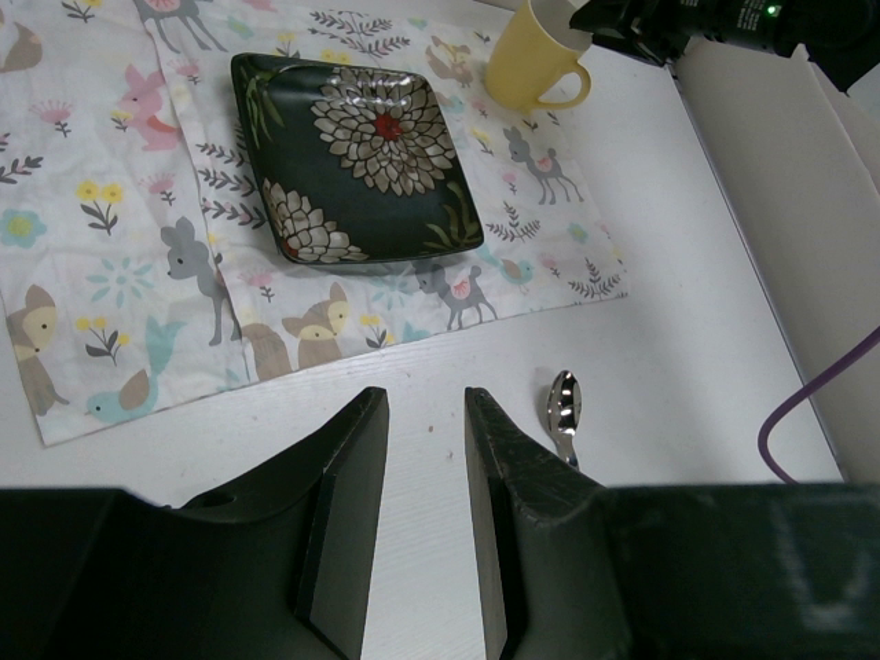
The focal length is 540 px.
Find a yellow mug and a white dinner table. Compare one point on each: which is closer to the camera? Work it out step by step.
Yellow mug: at (530, 58), depth ≈ 53.8 cm
White dinner table: at (688, 275), depth ≈ 66.7 cm
Compare the depths: 53.8 < 66.7
Closer: yellow mug
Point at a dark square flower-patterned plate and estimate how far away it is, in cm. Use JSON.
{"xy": [355, 157], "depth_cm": 47.1}
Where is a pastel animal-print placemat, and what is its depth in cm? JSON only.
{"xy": [112, 263], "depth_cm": 35.3}
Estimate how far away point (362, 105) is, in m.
0.491
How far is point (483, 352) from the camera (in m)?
0.477
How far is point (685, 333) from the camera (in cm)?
62.6
